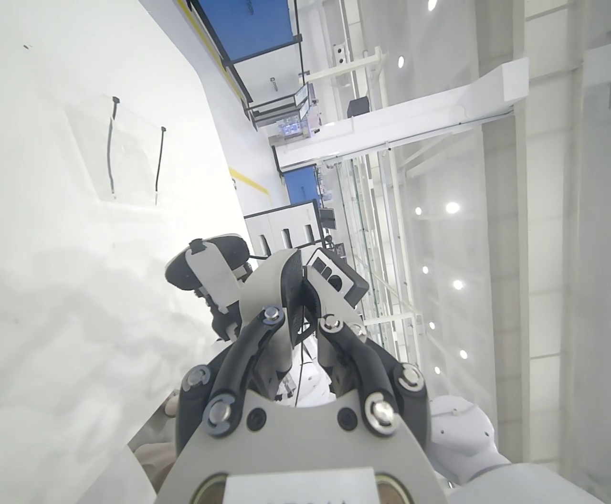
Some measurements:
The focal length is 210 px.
Query: Pick the farther one: the surface at (101,143) or the surface at (297,104).
[a] the surface at (297,104) [b] the surface at (101,143)
Result: a
Query: Less than 0.1 metres between the lens and the surface at (91,242)?
[a] Yes [b] No
Result: b
Query: Need depth of the surface at (354,252) from the camera.
[a] 2.46 metres [b] 4.59 metres
Result: b
